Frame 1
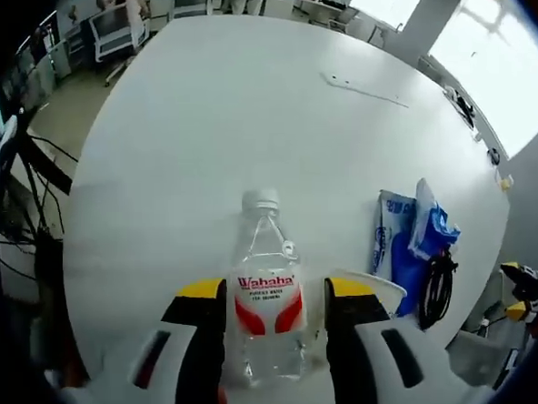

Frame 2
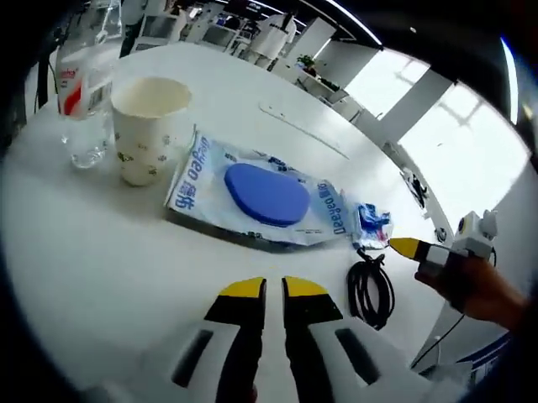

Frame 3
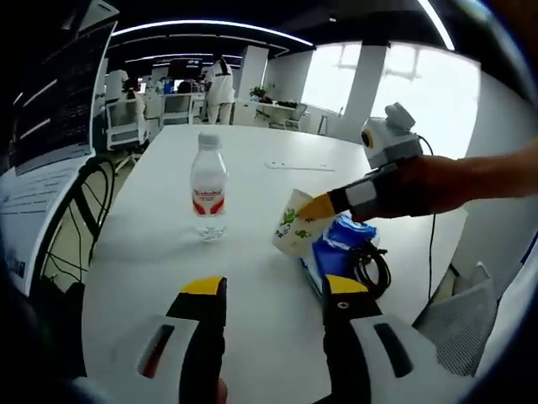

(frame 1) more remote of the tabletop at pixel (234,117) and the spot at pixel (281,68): the spot at pixel (281,68)
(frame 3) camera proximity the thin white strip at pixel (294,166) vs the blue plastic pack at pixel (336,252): the blue plastic pack
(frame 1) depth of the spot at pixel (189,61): 295 mm
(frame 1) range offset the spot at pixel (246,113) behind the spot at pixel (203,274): 86 mm
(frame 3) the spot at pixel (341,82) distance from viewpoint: 2979 mm
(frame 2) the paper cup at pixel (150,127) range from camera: 82 mm
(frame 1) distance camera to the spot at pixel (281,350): 145 mm
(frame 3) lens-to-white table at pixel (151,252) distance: 230 mm
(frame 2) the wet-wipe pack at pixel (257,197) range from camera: 181 mm
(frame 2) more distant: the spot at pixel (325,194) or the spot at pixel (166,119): the spot at pixel (325,194)
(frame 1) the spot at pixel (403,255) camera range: 188 mm
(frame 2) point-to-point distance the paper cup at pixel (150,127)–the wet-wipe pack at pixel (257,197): 122 mm
